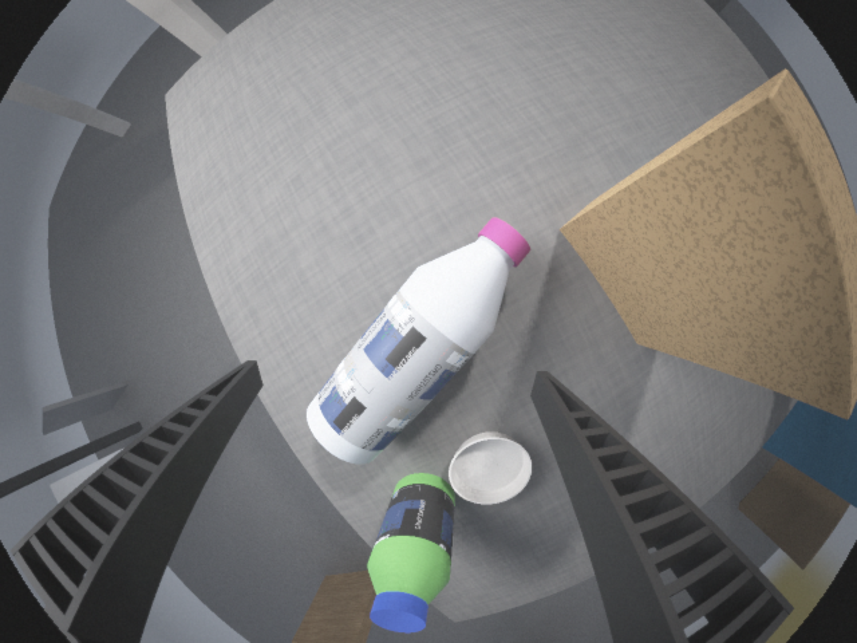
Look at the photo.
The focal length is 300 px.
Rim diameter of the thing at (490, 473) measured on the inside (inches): 2
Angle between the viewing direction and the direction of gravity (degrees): 8
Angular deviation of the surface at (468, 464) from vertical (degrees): 90
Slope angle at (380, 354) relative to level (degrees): 23
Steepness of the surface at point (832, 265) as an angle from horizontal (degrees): 89
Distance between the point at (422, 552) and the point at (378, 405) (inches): 4
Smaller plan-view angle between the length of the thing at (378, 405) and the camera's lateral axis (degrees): 50
